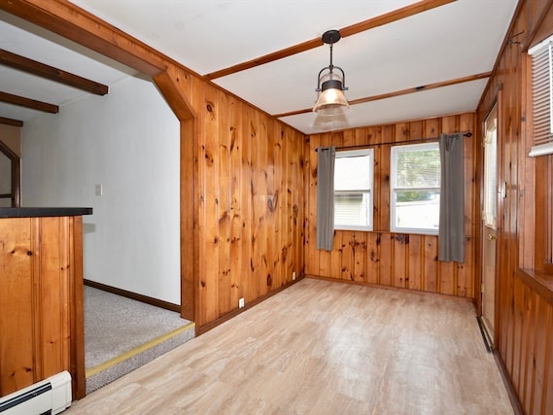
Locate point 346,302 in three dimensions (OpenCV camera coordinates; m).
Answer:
(0.88, 1.20, 3.40)

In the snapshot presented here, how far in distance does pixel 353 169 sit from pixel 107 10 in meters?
3.46

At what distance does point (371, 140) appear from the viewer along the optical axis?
4.01m

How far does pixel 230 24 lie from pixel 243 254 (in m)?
2.23

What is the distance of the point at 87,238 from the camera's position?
343cm

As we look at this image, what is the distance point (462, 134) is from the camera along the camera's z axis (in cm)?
341

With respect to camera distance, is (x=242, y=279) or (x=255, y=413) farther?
(x=242, y=279)

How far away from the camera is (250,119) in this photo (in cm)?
327

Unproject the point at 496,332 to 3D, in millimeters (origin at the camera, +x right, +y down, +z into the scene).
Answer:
(1776, 1014, 2209)

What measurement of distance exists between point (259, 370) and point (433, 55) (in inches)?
109

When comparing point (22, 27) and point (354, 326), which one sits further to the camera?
point (354, 326)

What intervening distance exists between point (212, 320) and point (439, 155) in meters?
3.47

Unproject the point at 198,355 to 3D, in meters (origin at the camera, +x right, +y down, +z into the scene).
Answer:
(-0.64, 1.21, 2.19)

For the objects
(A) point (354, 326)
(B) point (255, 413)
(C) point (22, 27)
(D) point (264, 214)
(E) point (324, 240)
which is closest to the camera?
(B) point (255, 413)

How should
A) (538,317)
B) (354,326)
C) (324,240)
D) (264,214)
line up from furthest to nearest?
(324,240)
(264,214)
(354,326)
(538,317)

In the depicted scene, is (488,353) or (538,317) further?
(488,353)

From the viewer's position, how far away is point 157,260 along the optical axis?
283 cm

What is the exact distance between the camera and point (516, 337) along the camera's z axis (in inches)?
65.0

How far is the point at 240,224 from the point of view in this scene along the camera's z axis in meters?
3.10

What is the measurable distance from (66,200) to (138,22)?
296 centimetres

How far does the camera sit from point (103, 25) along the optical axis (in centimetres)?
171

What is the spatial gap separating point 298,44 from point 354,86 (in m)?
0.94

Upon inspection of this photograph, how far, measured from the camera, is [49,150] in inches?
152
